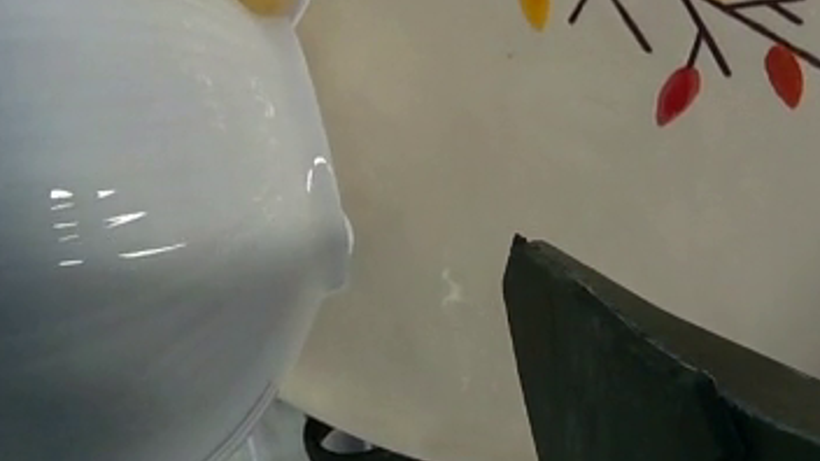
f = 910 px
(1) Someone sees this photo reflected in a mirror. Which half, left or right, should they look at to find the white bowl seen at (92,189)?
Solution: right
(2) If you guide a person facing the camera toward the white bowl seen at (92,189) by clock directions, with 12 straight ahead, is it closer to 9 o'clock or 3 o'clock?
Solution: 3 o'clock
